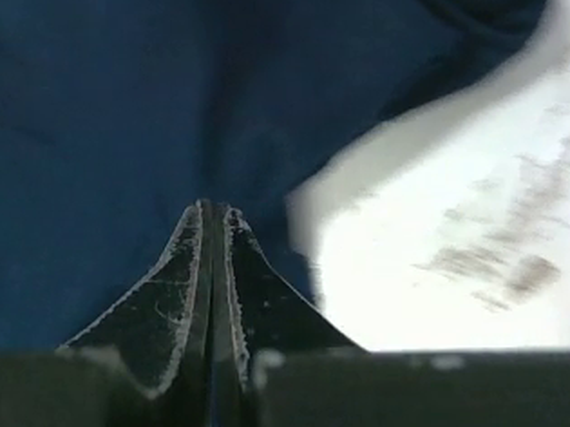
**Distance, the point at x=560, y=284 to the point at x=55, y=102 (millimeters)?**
156 mm

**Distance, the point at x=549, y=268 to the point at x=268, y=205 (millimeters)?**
79 mm

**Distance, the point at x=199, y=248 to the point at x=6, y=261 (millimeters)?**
126 mm

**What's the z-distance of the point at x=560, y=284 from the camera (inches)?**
8.0 in

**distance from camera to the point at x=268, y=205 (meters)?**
0.200 m

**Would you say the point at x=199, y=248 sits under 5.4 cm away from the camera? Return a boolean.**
false

